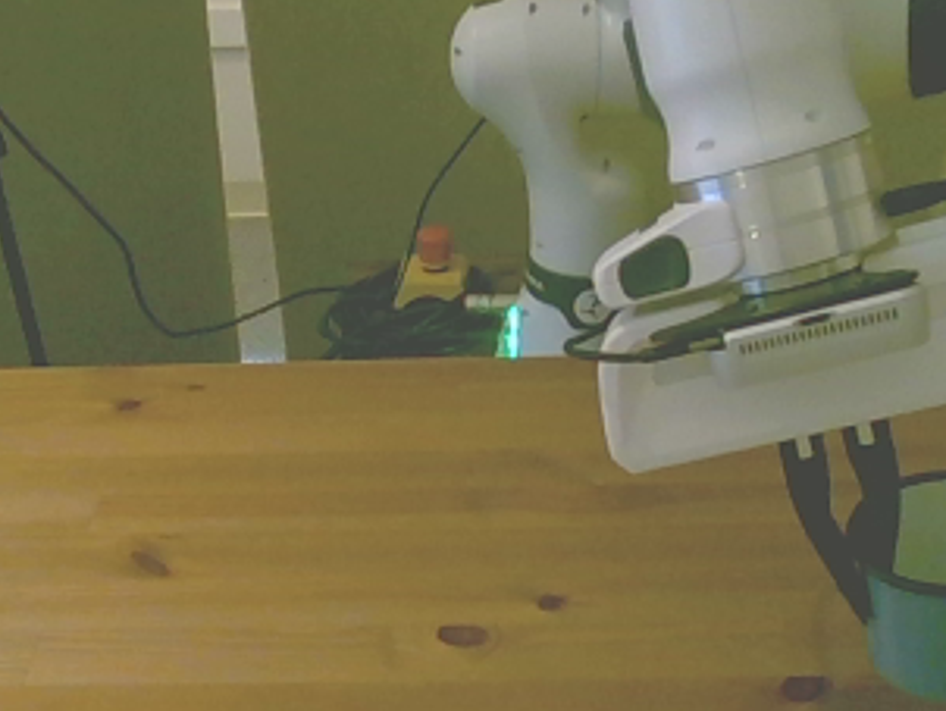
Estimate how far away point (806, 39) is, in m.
0.497
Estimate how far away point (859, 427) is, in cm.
56.3
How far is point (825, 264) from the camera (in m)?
0.517
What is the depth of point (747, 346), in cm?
55.8
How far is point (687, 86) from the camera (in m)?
0.515
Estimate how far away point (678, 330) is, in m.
0.556
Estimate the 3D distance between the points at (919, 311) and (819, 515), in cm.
10.3
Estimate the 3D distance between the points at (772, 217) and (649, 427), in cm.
11.2
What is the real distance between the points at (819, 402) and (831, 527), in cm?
6.3
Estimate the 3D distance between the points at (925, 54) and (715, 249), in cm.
14.2
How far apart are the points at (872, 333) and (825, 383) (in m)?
0.029
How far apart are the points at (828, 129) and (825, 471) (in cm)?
15.7
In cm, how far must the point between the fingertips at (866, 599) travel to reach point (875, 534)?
4.0
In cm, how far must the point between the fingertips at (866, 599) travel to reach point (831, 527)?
4.6
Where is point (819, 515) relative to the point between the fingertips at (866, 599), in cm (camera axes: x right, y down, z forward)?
-2.9, -4.2, -1.9
